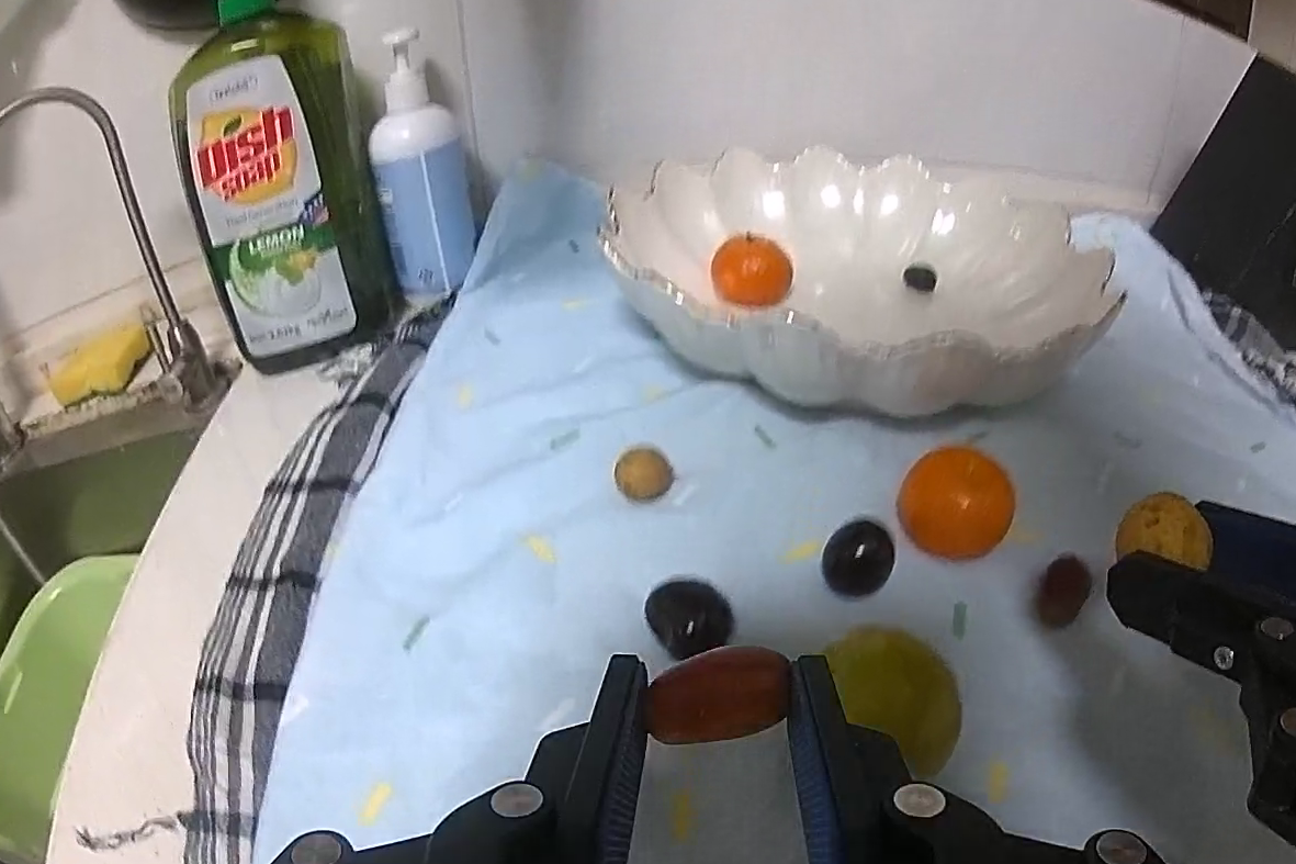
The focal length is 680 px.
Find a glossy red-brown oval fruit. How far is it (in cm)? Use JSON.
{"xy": [721, 695], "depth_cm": 11.4}
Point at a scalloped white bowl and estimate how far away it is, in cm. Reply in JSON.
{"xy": [1020, 303], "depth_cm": 36.6}
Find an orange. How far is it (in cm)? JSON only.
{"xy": [958, 496], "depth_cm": 23.5}
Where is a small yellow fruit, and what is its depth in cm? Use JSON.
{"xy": [1165, 526], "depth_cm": 13.4}
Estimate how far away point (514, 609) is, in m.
0.23
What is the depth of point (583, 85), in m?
0.39
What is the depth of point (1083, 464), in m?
0.29
